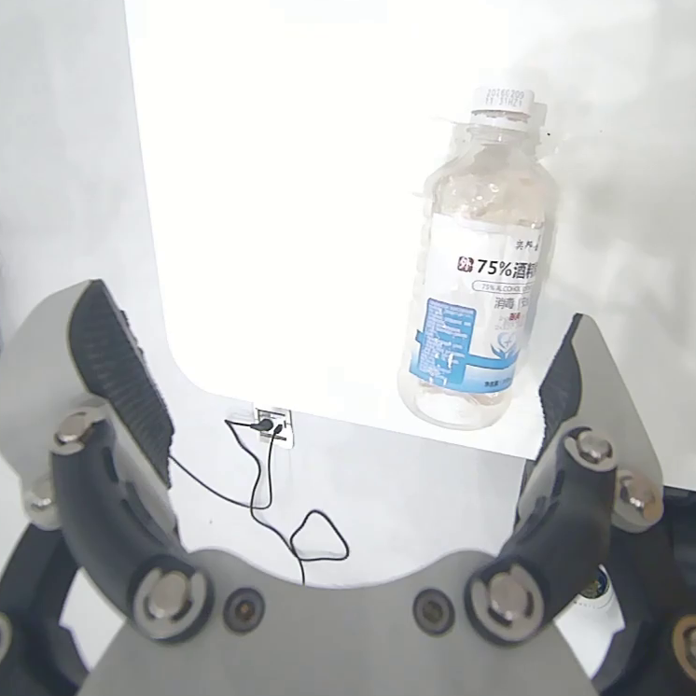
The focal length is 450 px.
Would a gripper starting at the left edge of the image have less or more risk of hitting the bottle at (490, 198) than one at the right edge?
Answer:
less
On which side should I place a label so it stays clear of the white cap at (494, 102), right or left?
Answer:
left
Pushed sideways the short way to the frame's border, which border does the bottle at (490, 198) hit, right or left?
Answer:
right
